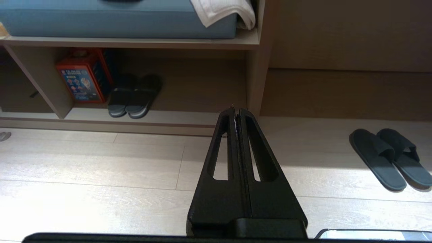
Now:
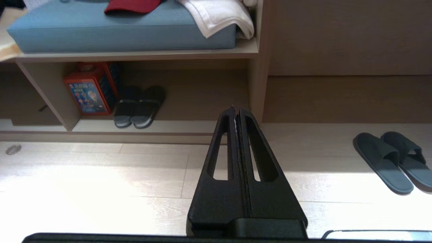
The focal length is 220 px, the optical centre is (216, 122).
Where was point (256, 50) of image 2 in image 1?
[257, 42]
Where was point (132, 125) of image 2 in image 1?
[127, 115]
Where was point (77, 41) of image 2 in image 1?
[70, 25]
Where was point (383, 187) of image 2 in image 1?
[377, 183]
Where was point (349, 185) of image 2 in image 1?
[344, 181]
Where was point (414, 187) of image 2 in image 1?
[407, 184]
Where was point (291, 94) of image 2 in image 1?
[289, 88]
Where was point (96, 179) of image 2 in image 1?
[89, 169]
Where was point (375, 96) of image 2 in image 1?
[373, 92]
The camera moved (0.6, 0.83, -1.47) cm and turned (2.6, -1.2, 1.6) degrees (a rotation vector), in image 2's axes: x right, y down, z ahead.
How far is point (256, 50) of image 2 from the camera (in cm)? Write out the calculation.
Match in image 1: (257, 42)
Lens distortion: small
With the camera's turn undone = (257, 42) rotated by (-2.6, 1.2, -1.6) degrees = (259, 52)
Disparity in x = 259 - 256 = 3 px, too small to triangulate
Depth by eye ≈ 66.6 cm
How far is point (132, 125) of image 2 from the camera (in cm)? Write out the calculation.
Match in image 1: (127, 115)
Lens distortion: small
With the camera's turn undone = (127, 115) rotated by (-2.6, 1.2, -1.6) degrees = (132, 127)
Disparity in y = 127 - 125 = 2 px, too small to triangulate
Depth by eye ≈ 95.3 cm
